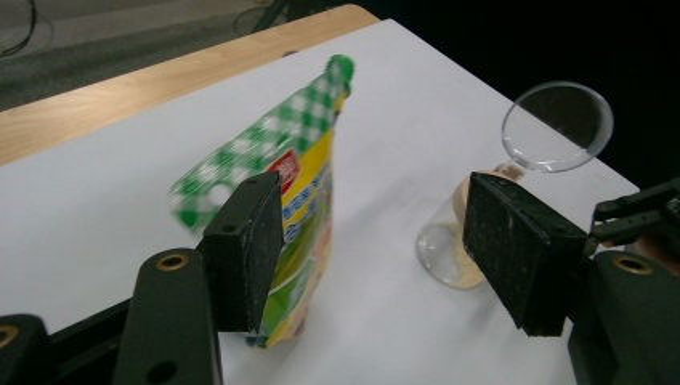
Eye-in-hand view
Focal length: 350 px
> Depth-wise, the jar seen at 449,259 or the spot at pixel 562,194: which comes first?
The jar seen at 449,259.
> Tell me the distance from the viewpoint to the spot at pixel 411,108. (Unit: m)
Approximately 0.500 m.
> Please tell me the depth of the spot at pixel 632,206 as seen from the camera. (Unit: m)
Approximately 0.296 m.
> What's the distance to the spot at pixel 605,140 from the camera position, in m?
Approximately 0.277 m.
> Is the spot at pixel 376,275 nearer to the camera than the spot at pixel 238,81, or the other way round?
The spot at pixel 376,275.
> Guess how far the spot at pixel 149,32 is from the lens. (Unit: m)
Approximately 1.388 m.
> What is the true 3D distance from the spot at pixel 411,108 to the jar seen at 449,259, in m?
Approximately 0.237 m.
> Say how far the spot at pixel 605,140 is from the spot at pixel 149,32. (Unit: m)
Approximately 1.597 m.
